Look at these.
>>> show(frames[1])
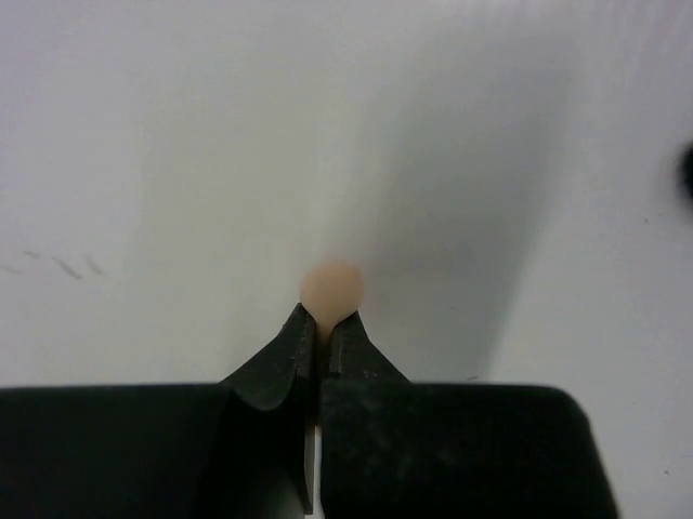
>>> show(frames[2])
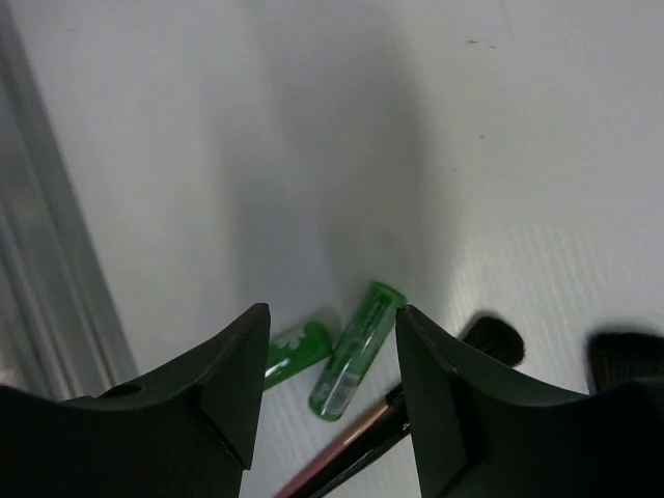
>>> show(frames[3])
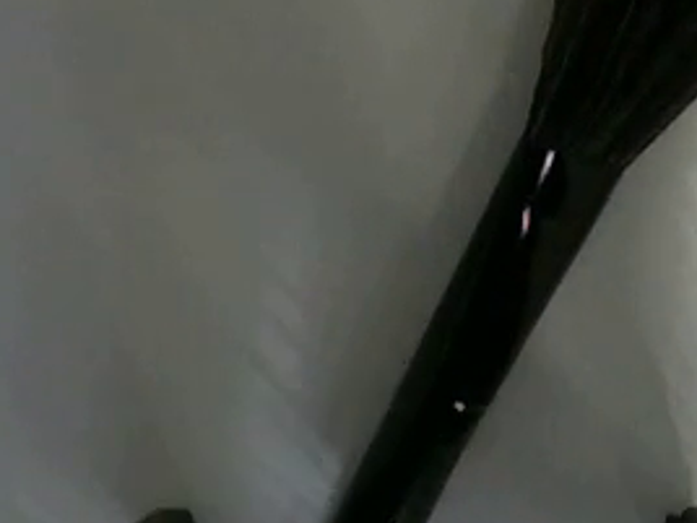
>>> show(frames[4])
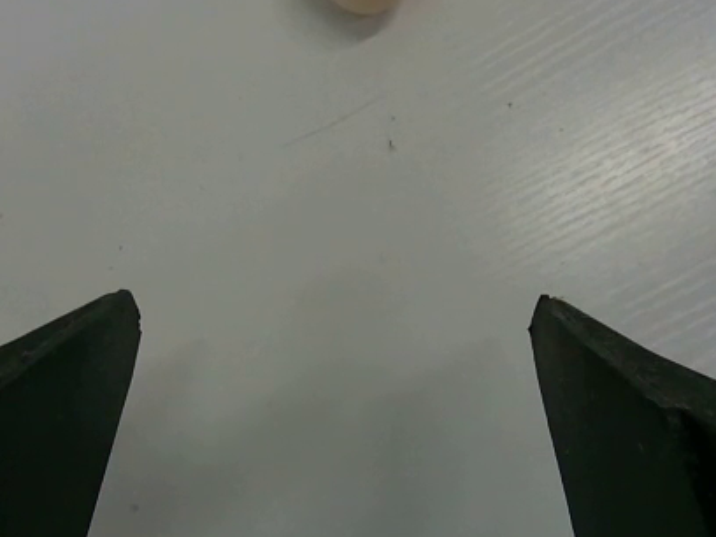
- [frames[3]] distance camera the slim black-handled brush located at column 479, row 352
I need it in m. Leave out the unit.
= 0.131
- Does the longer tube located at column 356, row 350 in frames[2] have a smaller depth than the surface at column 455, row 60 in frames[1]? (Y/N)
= N.
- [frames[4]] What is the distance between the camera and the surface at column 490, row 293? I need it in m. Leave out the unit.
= 0.220
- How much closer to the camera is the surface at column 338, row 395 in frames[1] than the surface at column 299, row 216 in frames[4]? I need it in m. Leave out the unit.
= 0.197
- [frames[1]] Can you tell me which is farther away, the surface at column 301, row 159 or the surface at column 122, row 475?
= surface at column 301, row 159
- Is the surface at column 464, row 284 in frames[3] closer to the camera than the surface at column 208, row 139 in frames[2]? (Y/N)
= Y.
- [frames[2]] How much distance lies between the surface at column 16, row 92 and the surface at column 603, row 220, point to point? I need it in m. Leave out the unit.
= 0.294
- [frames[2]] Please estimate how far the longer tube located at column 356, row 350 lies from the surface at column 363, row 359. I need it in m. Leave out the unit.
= 0.005
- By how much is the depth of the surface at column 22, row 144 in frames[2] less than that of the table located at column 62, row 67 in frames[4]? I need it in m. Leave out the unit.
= 0.034
